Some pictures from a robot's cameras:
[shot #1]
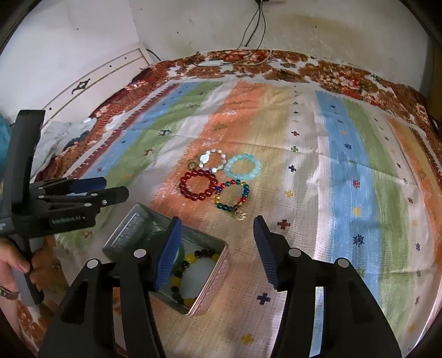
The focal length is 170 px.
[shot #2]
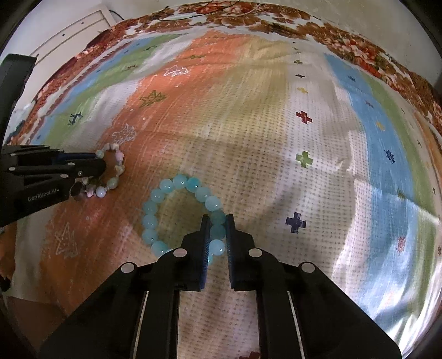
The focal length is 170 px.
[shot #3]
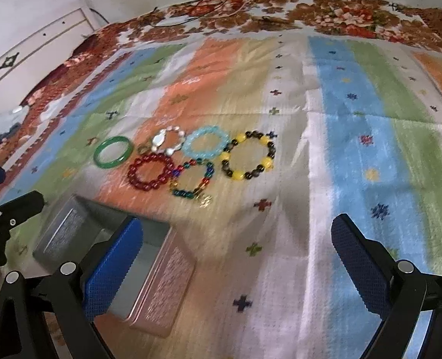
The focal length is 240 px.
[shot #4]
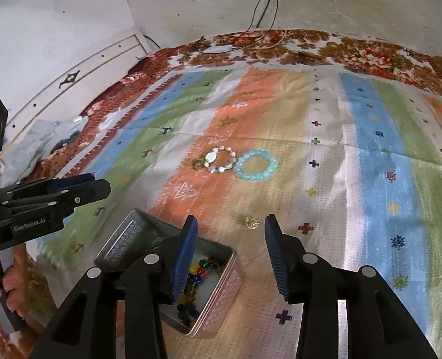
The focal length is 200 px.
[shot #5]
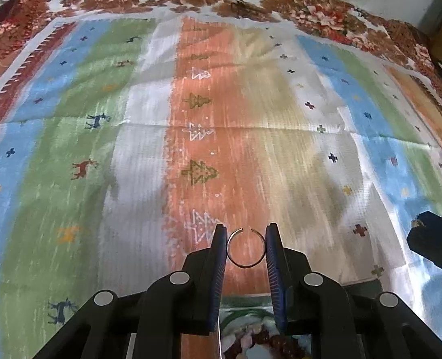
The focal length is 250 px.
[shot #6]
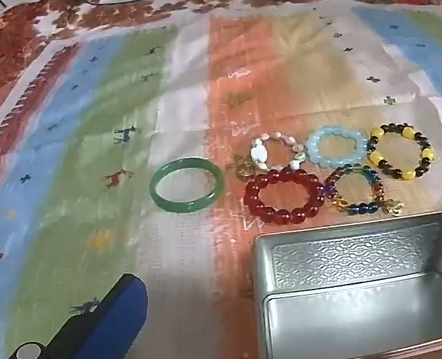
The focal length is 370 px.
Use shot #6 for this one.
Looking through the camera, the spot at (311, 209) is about 12.3 inches away.
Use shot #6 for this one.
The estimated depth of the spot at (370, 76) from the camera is 18.5 inches.
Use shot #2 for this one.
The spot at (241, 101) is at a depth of 6.9 inches.
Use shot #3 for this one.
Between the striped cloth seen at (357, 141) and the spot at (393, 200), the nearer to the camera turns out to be the spot at (393, 200).
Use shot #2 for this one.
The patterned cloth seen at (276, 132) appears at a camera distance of 5.9 inches.
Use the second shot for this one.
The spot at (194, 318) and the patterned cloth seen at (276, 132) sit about 6.6 inches from each other.
